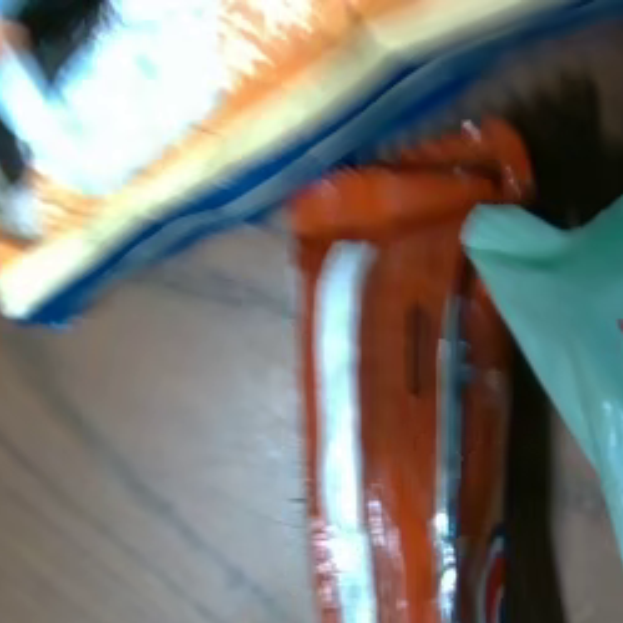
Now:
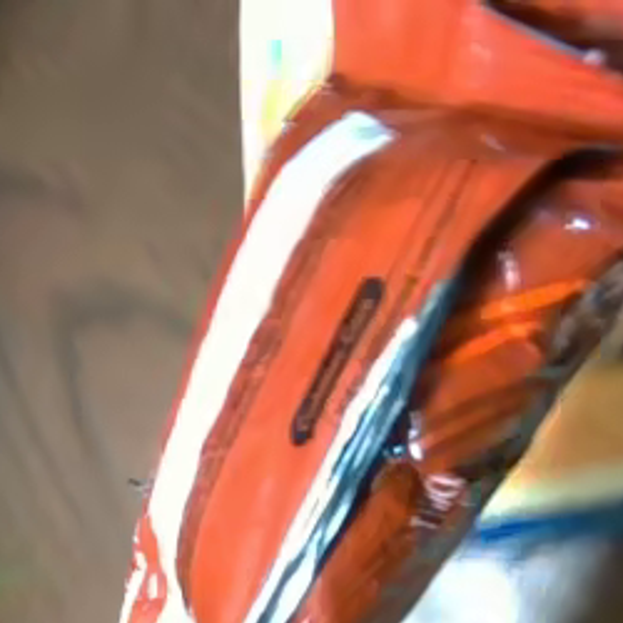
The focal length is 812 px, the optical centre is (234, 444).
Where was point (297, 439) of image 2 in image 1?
moved
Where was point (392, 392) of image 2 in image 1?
moved
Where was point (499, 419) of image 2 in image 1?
moved
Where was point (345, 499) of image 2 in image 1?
moved
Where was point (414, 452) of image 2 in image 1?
moved
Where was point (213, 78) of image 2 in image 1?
out of view
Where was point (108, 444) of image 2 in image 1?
out of view
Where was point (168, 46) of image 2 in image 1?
out of view
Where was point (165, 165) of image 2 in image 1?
out of view
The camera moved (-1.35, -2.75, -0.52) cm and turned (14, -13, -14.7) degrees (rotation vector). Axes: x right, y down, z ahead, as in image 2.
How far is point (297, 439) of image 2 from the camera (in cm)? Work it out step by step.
In image 1: it moved, so can't triangulate
Depth ≈ 7.7 cm
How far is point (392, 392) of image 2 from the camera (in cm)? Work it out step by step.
In image 1: it moved, so can't triangulate
Depth ≈ 7.1 cm
